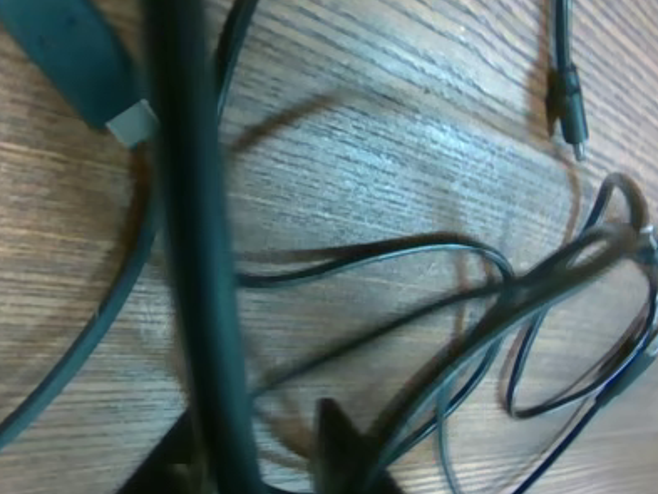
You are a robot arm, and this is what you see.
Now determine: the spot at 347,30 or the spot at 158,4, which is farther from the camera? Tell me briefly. That's the spot at 347,30.
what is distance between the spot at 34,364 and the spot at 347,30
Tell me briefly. The distance is about 3.6 inches.
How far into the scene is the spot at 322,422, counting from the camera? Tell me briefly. It's 3.3 inches away.
